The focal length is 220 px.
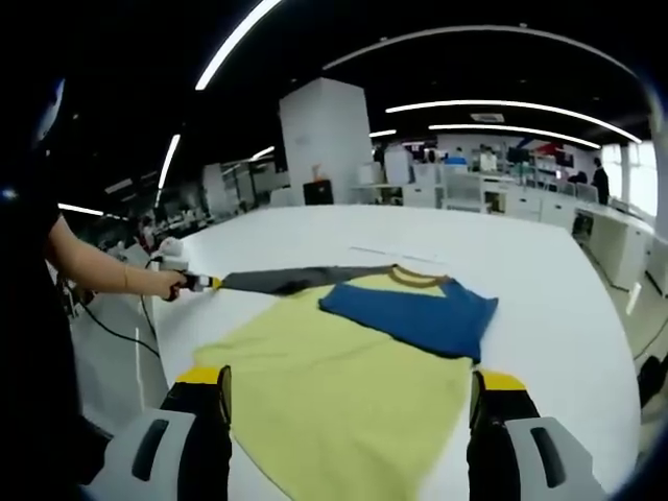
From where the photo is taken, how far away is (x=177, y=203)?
3.802m

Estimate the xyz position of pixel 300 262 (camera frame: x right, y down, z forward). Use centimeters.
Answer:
(-12.9, -1.8, 60.3)

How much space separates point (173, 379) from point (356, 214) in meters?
1.004

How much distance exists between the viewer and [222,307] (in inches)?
16.98

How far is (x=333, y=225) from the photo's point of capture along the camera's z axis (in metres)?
0.937

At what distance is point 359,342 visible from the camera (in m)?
0.297

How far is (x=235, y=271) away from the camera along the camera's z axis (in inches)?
23.97

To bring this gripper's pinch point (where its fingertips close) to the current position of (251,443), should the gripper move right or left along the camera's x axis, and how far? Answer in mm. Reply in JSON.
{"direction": "left", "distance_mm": 113}

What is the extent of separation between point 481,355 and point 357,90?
4.026 m

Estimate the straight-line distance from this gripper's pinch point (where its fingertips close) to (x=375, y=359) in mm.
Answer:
152

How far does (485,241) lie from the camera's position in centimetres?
57.0

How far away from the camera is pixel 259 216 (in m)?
1.557

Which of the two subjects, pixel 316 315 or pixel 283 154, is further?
pixel 283 154

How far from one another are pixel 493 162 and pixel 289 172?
491.4 cm

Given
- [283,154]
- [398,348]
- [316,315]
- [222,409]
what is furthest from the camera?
[283,154]

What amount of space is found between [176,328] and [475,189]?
2428mm

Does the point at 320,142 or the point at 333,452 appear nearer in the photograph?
the point at 333,452

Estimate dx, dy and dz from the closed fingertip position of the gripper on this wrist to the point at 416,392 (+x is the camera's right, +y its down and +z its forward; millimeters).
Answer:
(66, 81, 80)

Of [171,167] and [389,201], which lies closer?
[389,201]

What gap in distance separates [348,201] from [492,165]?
4.212m

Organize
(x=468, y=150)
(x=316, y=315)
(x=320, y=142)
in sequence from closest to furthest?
(x=316, y=315) → (x=320, y=142) → (x=468, y=150)

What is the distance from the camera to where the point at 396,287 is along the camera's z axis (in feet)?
1.341

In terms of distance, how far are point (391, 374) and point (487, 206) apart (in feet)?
7.599

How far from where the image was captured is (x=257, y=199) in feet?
15.770

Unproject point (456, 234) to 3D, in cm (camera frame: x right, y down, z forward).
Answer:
(35.7, -11.3, 65.4)

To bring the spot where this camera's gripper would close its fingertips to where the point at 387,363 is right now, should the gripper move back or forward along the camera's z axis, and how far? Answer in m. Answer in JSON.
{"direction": "forward", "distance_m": 0.128}

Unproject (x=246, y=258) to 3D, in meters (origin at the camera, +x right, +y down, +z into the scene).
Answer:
(-0.346, -0.037, 0.711)
